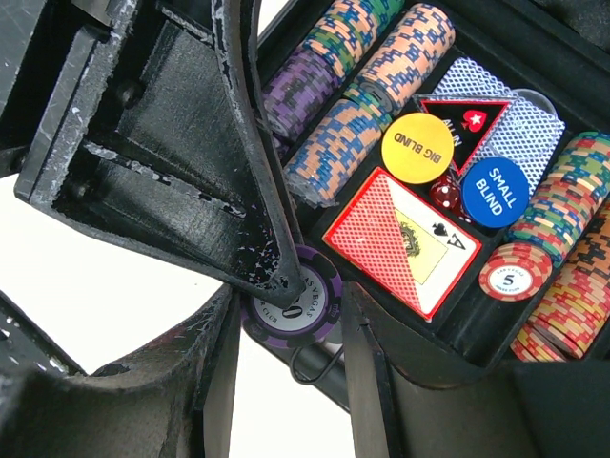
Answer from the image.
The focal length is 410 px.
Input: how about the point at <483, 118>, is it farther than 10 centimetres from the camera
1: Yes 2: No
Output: 1
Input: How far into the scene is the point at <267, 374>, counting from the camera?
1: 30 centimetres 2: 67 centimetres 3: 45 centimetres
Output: 1
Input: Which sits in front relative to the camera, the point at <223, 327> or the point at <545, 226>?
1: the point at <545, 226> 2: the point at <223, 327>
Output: 2
